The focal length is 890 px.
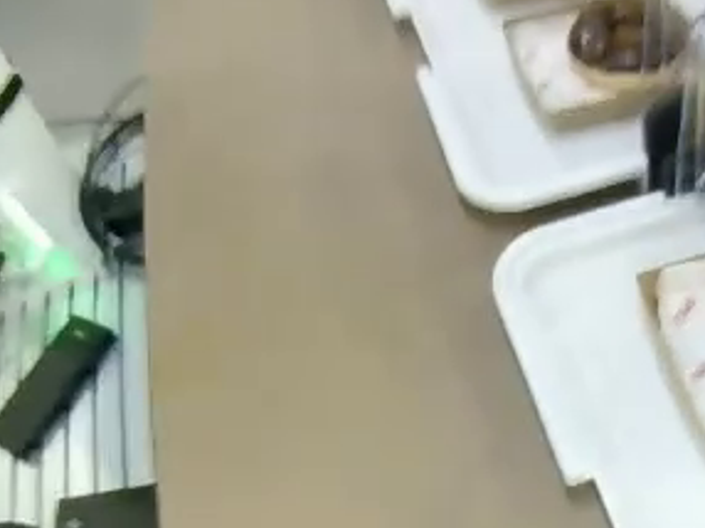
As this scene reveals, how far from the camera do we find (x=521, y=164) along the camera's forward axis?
0.64 m

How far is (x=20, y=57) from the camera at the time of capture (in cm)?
292.3

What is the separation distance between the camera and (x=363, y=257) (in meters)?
0.63

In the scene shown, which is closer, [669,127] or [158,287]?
[669,127]

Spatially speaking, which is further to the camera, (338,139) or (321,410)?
(338,139)

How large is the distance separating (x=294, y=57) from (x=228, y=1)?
0.17 meters

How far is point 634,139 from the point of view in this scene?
0.62 meters

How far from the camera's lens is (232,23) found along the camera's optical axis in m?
0.90

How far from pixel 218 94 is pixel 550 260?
39.5cm

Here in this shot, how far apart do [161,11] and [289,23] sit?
0.19 meters

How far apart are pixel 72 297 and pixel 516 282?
1.781 ft

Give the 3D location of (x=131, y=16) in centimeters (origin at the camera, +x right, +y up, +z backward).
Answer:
(-74.7, 83.4, -286.1)

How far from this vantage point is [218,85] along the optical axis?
0.83 meters

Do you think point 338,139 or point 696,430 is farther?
point 338,139

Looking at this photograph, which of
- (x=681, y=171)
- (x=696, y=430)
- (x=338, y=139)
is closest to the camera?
(x=696, y=430)

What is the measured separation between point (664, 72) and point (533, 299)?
23.4 centimetres

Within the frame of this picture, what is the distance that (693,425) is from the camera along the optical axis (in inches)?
18.50

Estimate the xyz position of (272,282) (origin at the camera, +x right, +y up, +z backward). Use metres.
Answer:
(-0.058, -0.012, -0.640)

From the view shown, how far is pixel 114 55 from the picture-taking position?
106.70 inches

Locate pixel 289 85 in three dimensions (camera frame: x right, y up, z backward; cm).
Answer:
(-5.9, 16.1, -79.7)

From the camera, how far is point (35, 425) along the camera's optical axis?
0.80m

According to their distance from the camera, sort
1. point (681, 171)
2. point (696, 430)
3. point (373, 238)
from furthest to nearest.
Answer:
1. point (373, 238)
2. point (681, 171)
3. point (696, 430)

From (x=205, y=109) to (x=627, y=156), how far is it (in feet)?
1.29
